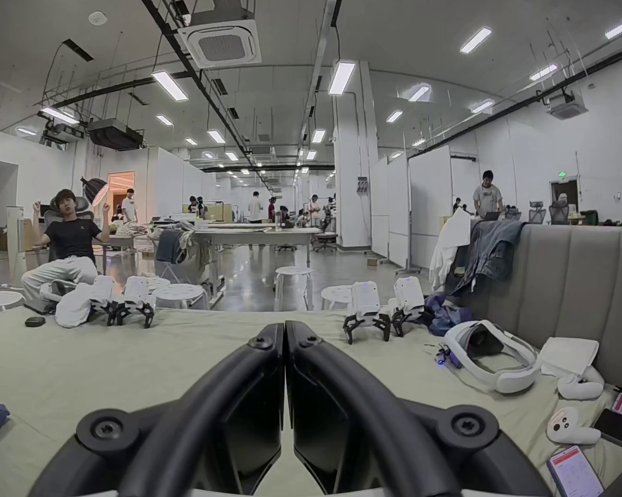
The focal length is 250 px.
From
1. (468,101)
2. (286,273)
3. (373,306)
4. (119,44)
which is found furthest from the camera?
(468,101)

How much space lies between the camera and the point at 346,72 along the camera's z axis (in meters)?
3.671

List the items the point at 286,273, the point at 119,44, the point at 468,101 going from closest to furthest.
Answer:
the point at 286,273, the point at 119,44, the point at 468,101

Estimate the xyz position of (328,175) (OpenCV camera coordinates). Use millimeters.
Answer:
(545, -2147, 7236)

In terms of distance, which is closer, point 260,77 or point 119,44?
point 119,44

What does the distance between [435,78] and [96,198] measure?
10249mm

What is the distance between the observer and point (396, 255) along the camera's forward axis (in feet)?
13.759

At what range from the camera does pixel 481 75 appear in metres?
5.258

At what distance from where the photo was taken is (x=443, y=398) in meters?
0.465

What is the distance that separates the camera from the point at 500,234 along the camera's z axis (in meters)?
0.677

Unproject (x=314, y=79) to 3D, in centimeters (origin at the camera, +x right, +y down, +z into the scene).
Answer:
(14.0, -391.4, 501.1)

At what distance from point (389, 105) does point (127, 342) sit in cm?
802.7

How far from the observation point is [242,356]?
0.255 feet

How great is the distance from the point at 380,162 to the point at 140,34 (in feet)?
19.976

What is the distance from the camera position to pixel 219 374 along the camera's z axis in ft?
0.221

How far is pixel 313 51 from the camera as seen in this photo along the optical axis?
193.30 inches

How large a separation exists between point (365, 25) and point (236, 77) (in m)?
3.741

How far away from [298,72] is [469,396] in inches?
285.11

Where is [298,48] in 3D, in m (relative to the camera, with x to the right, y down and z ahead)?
(-0.223, -4.778, 4.814)

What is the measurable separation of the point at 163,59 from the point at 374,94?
5.807 m

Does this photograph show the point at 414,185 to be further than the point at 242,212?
No

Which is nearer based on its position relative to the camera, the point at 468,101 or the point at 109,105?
the point at 109,105

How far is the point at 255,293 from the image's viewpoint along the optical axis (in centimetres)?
311.8
